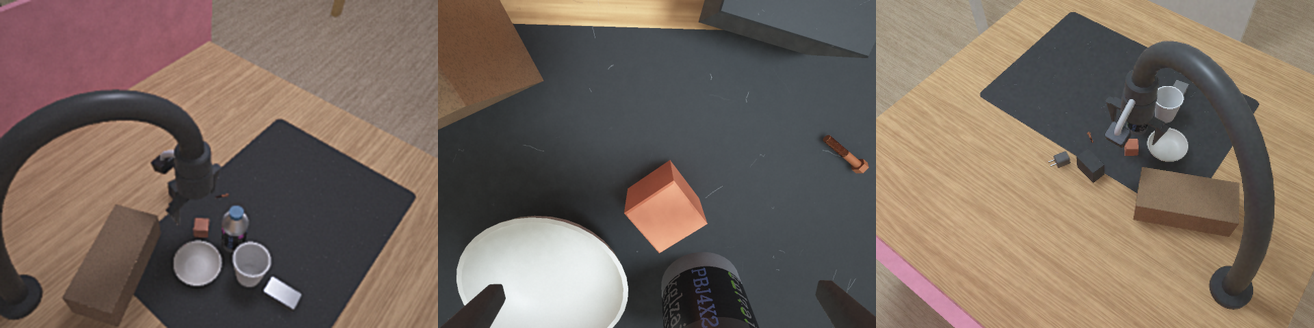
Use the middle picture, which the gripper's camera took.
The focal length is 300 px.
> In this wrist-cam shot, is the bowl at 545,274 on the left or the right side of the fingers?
Left
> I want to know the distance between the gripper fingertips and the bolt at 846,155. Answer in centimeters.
14.7 centimeters
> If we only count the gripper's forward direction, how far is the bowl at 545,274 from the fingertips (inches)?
3.5 inches
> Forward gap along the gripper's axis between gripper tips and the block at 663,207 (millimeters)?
63 millimeters
